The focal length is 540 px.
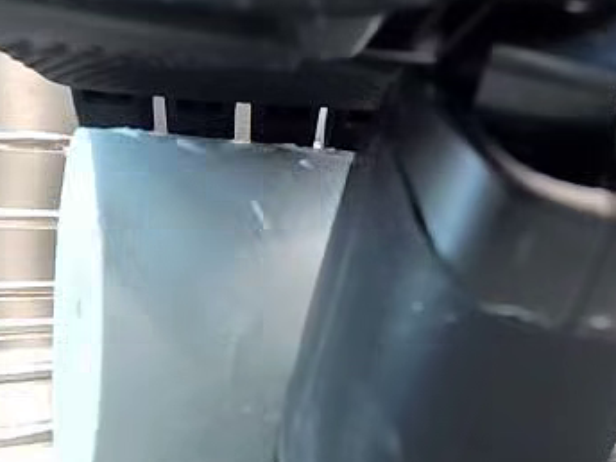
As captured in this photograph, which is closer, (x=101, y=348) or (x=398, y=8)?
(x=398, y=8)

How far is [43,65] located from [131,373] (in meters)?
0.043

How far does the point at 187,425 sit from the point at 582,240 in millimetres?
59

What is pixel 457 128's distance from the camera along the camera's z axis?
51mm

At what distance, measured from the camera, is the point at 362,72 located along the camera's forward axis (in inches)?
2.52

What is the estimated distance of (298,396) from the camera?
7.0 centimetres

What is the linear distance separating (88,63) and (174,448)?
0.183 feet

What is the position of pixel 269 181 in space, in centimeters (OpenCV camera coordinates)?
(-0.6, -0.8, 8.6)

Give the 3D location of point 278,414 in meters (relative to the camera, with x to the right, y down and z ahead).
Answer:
(-0.004, 0.027, 0.081)

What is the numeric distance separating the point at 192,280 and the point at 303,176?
24 mm

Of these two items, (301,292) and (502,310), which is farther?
(301,292)

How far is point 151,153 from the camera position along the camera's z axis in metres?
0.086

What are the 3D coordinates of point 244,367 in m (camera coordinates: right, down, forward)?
(-0.009, 0.020, 0.079)

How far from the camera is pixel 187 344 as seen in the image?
7.7 centimetres

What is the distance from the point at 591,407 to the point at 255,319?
43 mm

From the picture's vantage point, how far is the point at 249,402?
8.0 cm

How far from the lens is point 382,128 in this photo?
0.199 feet

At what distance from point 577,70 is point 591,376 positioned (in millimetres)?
30

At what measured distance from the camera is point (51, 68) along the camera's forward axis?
0.070 metres

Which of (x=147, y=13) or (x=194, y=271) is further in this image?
(x=194, y=271)

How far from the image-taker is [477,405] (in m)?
0.055
